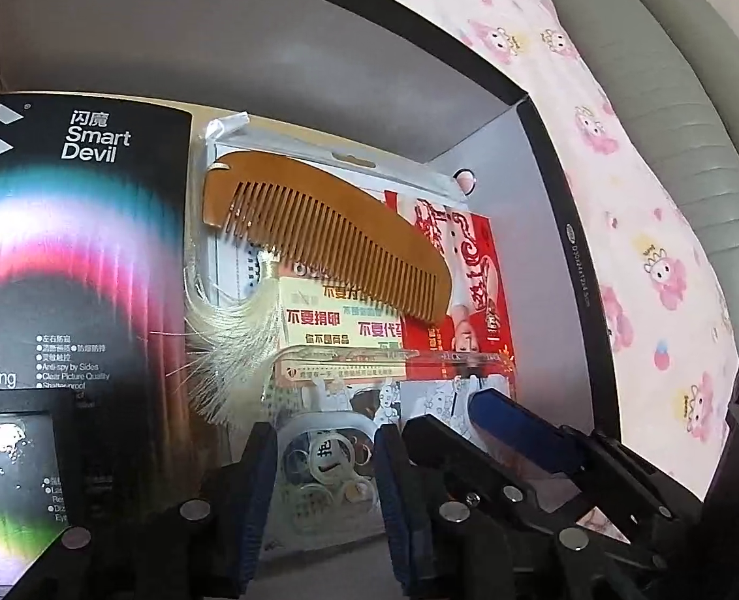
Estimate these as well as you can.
the Smart Devil pack depth value: 98 millimeters
box pixel: (x=259, y=44)
